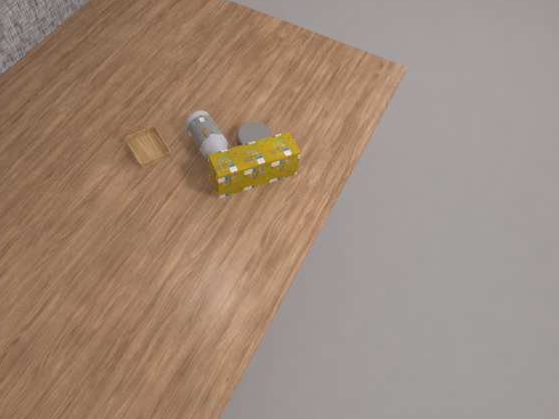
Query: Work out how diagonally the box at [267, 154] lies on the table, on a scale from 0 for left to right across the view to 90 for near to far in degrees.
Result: 24
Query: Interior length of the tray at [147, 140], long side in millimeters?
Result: 90
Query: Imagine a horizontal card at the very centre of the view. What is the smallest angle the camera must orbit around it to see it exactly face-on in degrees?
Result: 33
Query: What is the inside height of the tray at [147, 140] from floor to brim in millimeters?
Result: 18
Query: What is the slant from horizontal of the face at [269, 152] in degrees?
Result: 0
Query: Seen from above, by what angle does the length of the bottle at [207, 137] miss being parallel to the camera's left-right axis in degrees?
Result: 58
